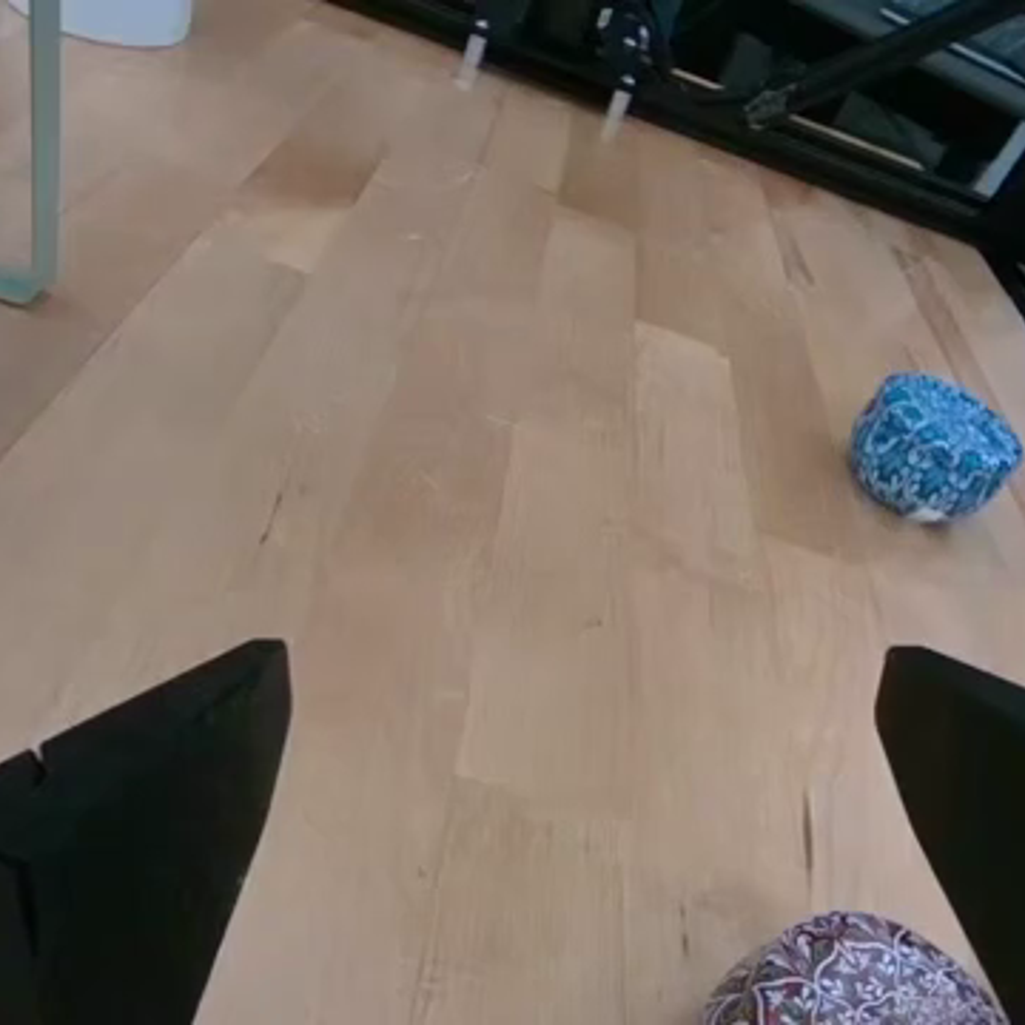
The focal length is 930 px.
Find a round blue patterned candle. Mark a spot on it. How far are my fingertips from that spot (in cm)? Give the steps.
Where the fingertips would meet: pixel (580, 683), depth ≈ 11.0 cm
Round blue patterned candle: pixel (938, 451), depth ≈ 36.4 cm
Forward = object depth − fingertip depth = 36.4 − 11.0 = 25.4 cm
Right of the fingertips ≈ 16.5 cm
Down from the fingertips ≈ -4.7 cm
Straight-line distance = √(forward² + right² + down²) = √(25.4² + 16.5² + (-4.7)²) = 30.7 cm
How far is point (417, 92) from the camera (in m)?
0.575
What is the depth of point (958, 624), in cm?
34.6
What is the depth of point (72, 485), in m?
0.258
